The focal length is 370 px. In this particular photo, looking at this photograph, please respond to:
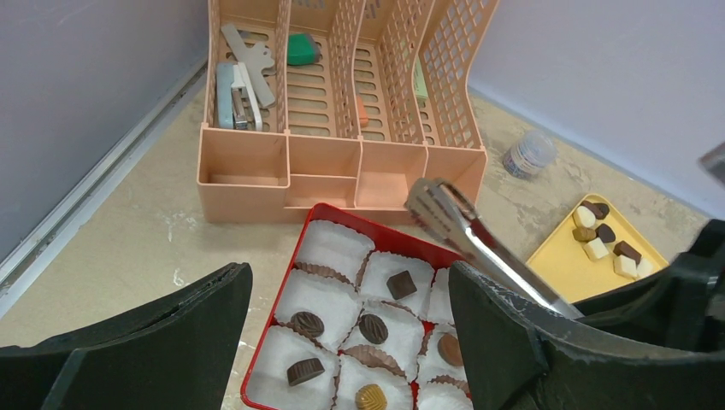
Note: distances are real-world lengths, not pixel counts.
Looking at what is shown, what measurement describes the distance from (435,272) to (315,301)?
148mm

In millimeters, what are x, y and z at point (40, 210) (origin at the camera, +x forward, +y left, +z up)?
(373, 336, -2)

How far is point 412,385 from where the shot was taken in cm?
37.8

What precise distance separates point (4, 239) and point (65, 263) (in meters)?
0.065

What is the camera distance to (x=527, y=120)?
2.149ft

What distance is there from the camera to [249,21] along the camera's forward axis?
52.9cm

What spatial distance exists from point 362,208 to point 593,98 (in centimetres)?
46.3

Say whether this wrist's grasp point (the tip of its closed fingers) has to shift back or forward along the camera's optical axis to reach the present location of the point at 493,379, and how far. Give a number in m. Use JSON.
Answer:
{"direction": "back", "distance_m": 0.051}

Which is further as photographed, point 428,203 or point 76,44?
point 76,44

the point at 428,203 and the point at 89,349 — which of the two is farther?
the point at 428,203

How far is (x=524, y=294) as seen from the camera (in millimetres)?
264

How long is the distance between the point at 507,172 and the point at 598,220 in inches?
6.49

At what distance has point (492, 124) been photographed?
2.021 feet

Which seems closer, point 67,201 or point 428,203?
point 428,203

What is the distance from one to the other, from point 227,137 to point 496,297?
0.333m

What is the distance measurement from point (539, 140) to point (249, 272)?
1.715ft

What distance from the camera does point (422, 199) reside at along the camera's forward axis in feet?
1.067

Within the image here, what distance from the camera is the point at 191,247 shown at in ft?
1.260

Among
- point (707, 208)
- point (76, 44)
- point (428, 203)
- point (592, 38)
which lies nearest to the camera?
point (428, 203)

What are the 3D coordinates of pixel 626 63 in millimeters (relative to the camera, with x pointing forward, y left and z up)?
(546, -389, 218)

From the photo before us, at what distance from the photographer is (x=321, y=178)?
40.5cm

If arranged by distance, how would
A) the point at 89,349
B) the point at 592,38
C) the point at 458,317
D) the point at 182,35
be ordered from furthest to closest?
the point at 592,38
the point at 182,35
the point at 458,317
the point at 89,349

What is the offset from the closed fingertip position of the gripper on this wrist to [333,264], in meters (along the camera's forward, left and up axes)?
(0.262, 0.030, -0.037)

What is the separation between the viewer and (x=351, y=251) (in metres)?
0.422

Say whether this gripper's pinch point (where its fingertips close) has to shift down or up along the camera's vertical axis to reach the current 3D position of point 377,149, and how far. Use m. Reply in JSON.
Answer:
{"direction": "up", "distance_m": 0.093}

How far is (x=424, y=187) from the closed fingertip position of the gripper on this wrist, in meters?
0.189

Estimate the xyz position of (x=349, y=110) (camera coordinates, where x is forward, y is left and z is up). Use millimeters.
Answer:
(457, 23, 122)
